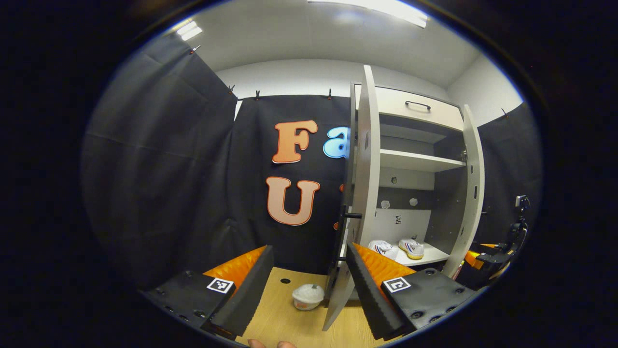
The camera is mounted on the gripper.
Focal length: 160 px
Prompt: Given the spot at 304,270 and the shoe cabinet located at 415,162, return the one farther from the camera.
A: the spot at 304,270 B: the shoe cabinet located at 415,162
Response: A

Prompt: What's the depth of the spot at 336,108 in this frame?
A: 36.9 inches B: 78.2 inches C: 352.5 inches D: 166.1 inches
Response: A

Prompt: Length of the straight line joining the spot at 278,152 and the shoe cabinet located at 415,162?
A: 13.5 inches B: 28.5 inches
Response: B

